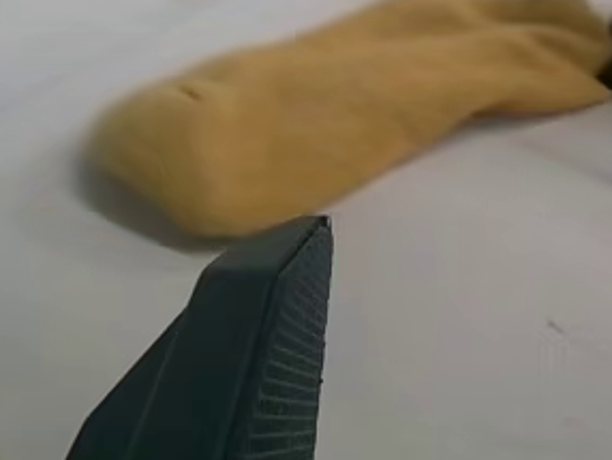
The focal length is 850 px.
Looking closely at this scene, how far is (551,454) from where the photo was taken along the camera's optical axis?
0.519ft

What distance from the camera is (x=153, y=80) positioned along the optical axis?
27.6 cm

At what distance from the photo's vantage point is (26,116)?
26.5cm

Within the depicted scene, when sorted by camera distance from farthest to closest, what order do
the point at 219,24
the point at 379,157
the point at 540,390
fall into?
the point at 219,24, the point at 379,157, the point at 540,390

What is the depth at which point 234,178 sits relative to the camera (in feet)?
0.69

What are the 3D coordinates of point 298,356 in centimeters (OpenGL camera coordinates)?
(0.0, -1.2, -8.1)

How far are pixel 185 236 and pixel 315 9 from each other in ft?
0.42

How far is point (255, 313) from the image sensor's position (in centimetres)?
7.5

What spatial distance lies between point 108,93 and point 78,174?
4.3 centimetres

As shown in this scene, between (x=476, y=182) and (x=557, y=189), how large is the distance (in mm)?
22

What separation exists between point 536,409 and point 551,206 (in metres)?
0.07

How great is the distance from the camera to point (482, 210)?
8.46 inches

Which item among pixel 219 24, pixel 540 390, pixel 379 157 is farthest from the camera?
pixel 219 24

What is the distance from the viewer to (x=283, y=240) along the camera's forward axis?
0.299 feet

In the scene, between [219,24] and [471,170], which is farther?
[219,24]

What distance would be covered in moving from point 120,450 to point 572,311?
140 millimetres

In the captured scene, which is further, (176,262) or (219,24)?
(219,24)

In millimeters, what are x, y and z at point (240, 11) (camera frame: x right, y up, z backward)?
(-23, 80, -311)

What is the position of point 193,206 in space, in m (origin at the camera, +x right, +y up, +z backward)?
(-0.026, 0.006, -0.208)

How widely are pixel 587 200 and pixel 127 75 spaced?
0.15m

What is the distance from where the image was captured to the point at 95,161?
244 mm

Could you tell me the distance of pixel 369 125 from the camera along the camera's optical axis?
22.9 centimetres
